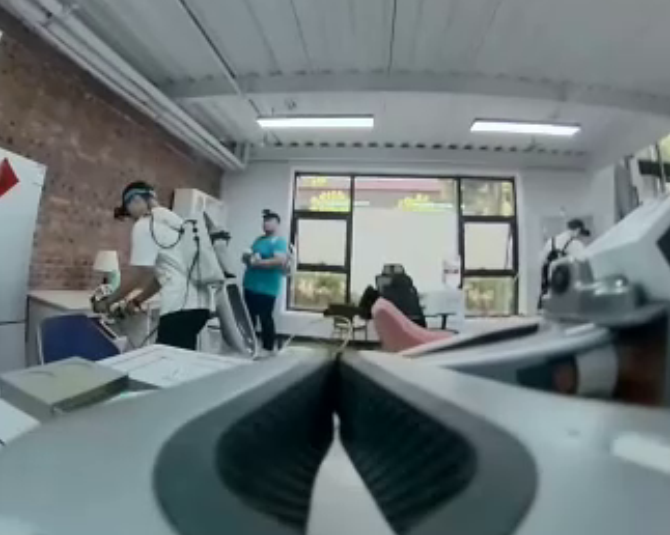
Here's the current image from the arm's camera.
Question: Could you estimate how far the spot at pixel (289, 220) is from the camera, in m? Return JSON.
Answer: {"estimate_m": 4.767}

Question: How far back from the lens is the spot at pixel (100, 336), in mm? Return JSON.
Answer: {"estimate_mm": 1272}

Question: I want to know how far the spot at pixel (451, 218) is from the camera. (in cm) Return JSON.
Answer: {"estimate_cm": 476.9}

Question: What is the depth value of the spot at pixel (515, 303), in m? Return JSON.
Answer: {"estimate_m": 4.686}

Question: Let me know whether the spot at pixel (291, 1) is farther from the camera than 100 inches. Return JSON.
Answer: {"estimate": false}

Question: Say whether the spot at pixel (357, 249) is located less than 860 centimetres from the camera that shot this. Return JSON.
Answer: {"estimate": true}

